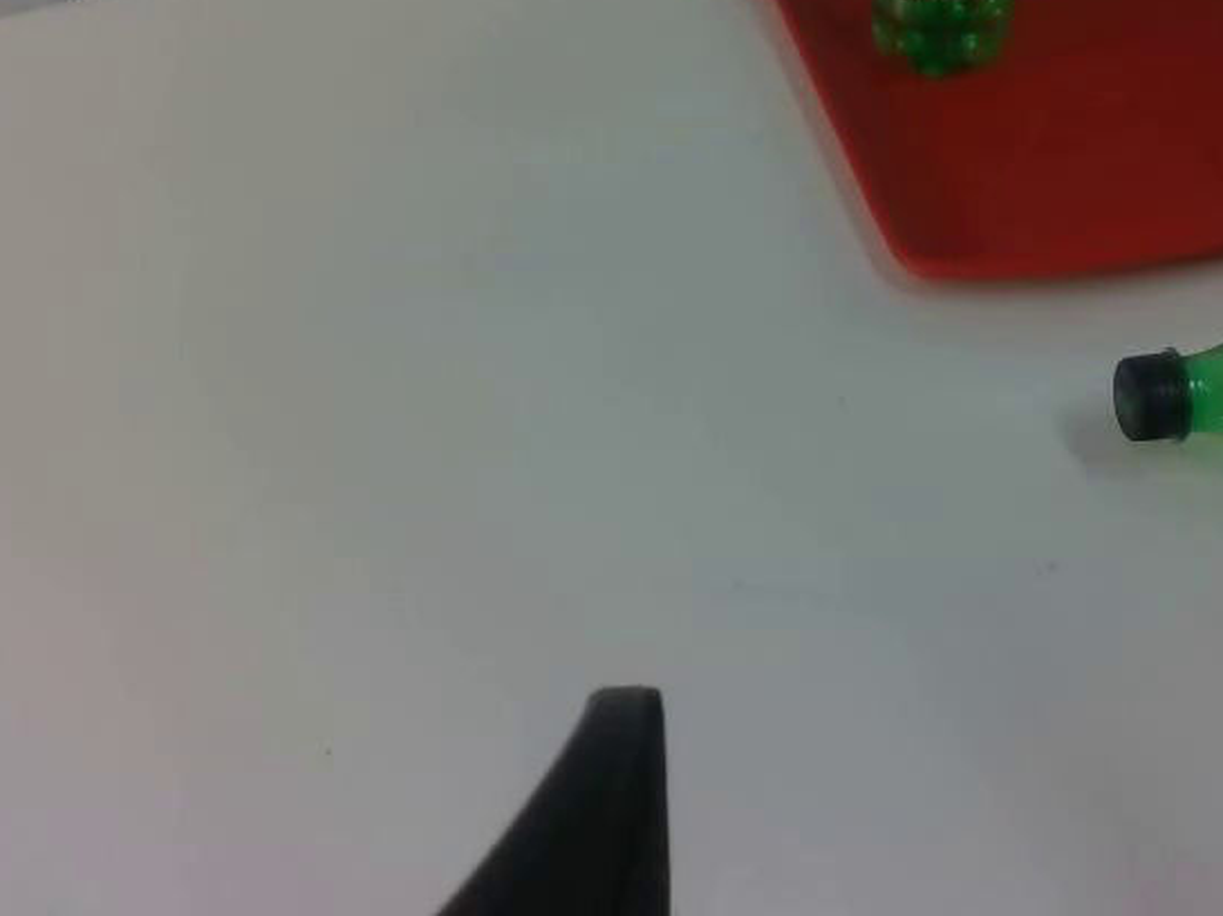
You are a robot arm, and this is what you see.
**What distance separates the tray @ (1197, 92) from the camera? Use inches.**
23.7 inches

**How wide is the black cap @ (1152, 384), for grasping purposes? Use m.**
0.023 metres

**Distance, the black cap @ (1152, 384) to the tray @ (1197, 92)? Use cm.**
20.7 centimetres

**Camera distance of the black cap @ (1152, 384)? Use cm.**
45.5 centimetres

